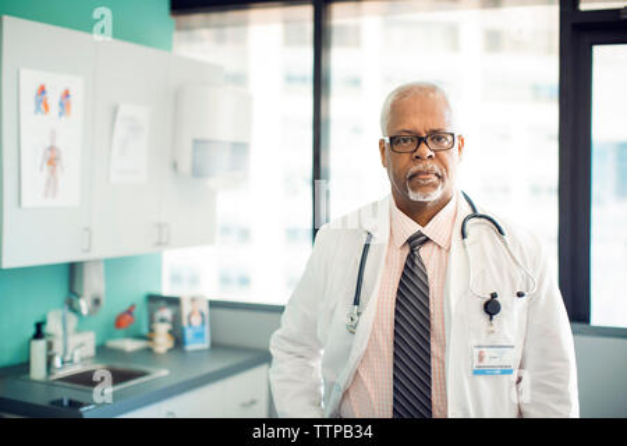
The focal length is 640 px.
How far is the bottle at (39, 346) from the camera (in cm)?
225.0
